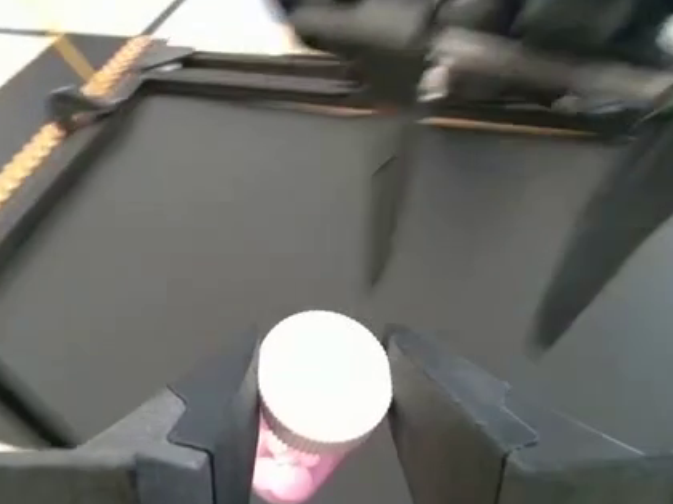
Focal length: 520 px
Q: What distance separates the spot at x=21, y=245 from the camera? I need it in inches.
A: Roughly 16.6 inches.
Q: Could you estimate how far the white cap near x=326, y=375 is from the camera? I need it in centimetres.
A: Approximately 9.3 centimetres.
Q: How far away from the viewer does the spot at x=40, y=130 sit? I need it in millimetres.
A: Looks like 618 millimetres.
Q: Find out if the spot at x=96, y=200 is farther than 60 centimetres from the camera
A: no
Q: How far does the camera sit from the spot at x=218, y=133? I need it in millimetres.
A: The depth is 532 millimetres.
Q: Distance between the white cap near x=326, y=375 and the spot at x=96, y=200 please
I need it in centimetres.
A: Approximately 43.5 centimetres.
